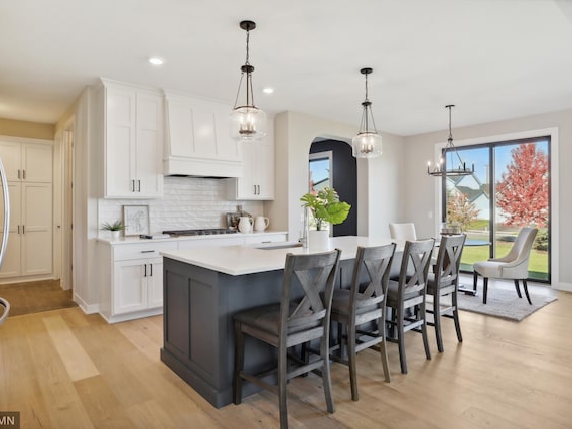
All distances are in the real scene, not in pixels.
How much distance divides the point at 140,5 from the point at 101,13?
0.35 m

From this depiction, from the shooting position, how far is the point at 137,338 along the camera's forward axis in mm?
3540

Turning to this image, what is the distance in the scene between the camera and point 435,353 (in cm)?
323

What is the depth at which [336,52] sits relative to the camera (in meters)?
3.53

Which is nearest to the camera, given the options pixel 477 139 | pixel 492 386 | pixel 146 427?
pixel 146 427

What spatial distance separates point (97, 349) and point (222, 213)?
2705mm

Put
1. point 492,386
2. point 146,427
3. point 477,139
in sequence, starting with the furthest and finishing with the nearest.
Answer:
point 477,139, point 492,386, point 146,427

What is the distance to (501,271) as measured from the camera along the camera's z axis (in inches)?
192

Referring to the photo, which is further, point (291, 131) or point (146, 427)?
point (291, 131)

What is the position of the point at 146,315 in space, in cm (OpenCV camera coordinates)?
(-162, 117, 428)

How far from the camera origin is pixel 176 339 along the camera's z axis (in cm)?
285

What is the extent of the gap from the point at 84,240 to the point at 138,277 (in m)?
1.05

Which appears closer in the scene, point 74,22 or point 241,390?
point 241,390

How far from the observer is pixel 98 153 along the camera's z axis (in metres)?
4.35

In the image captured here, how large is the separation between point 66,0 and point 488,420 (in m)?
3.90

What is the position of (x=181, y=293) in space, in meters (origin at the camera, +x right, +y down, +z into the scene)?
(-0.78, 0.59, 2.78)

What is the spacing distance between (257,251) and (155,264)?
179 centimetres

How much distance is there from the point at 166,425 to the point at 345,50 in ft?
10.9

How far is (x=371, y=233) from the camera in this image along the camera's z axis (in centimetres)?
706

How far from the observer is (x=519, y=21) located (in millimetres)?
2994

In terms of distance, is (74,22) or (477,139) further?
(477,139)

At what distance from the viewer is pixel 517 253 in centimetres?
527

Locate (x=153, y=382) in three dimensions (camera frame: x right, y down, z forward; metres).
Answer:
(-0.96, 1.21, 2.66)
